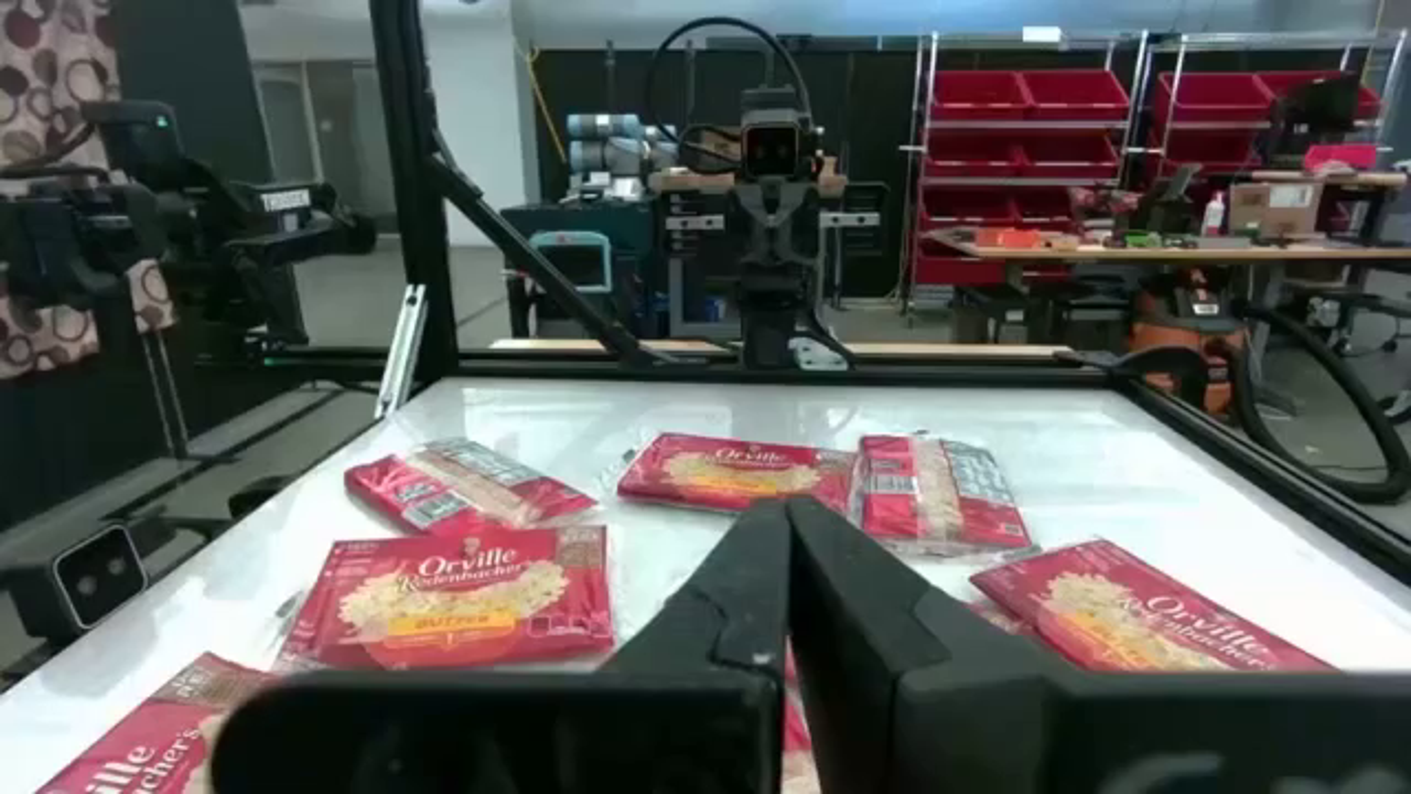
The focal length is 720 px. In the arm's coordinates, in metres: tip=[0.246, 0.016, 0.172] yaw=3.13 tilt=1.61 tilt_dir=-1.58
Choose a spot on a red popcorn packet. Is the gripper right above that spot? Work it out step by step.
Red popcorn packet: pixel (488, 598)
Where the gripper would land: below the picture
Offset right in the picture ~ -0.129 m
Offset up in the picture ~ 0.225 m
Picture right, in the arm's axes = (cos(yaw), sin(yaw)) = (cos(3.13), sin(3.13)) = (-1.000, 0.012)
Picture up, in the arm's axes = (-sin(yaw), cos(yaw)) = (-0.012, -1.000)
Move = offset right * picture right + offset up * picture up = -0.129 * (-1.000, 0.012) + 0.225 * (-0.012, -1.000) = (0.126, -0.227) m
Goal = tip + move = (0.246, 0.016) + (0.126, -0.227) = (0.372, -0.211) m
Distance to move = sqrt(0.126**2 + (-0.227)**2) = 0.260 m
Lined up (within 0.02 m)? 0.260 >= 0.02, so no
